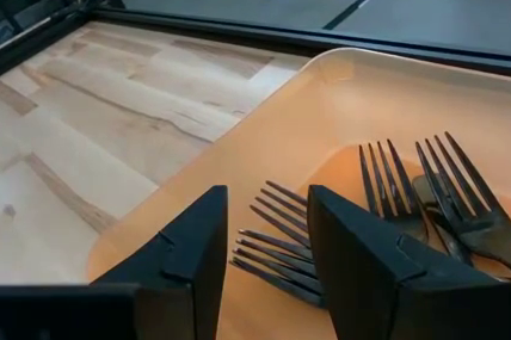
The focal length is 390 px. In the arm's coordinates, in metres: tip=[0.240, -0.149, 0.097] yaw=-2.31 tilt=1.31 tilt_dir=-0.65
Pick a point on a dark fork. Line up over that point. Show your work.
Dark fork: at (484, 227)
Spot straight below the gripper: below the image
Error right in the image ≈ 0.080 m
Error up in the image ≈ 0.046 m
Image right, in the arm's axes = (cos(yaw), sin(yaw)) = (cos(-2.31), sin(-2.31)) = (-0.674, -0.739)
Image up, in the arm's axes = (-sin(yaw), cos(yaw)) = (0.739, -0.674)
Move = error right × image right + error up × image up = 0.080 × (-0.674, -0.739) + 0.046 × (0.739, -0.674) = (-0.020, -0.090) m
Target = tip + move = (0.240, -0.149) + (-0.020, -0.090) = (0.220, -0.239) m
Length of the move = √((-0.020)² + (-0.090)²) = 0.092 m
Lined up already (within 0.02 m)? 0.092 ≥ 0.02, so no
